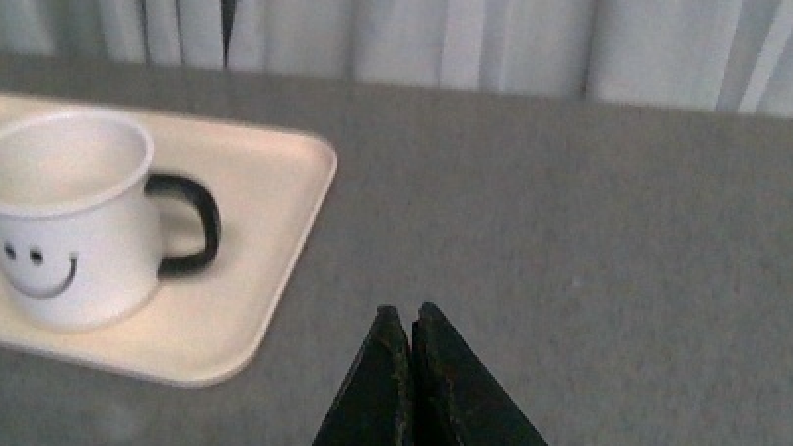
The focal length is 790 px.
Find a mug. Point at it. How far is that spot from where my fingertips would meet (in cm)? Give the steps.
Where the fingertips would meet: at (407, 328), depth: about 10.0 cm
Mug: at (72, 220), depth: about 37.6 cm
Forward = object depth - fingertip depth = 37.6 - 10.0 = 27.6 cm
Right of the fingertips: about -13.9 cm
Down from the fingertips: about 1.0 cm
Straight-line distance = sqrt(forward^2 + right^2 + down^2) = sqrt(27.6^2 + (-13.9)^2 + 1.0^2) = 30.9 cm
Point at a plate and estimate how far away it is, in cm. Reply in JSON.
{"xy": [249, 241], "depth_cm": 49.0}
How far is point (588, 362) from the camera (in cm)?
40.8
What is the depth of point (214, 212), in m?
0.417
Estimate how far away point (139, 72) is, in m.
0.688
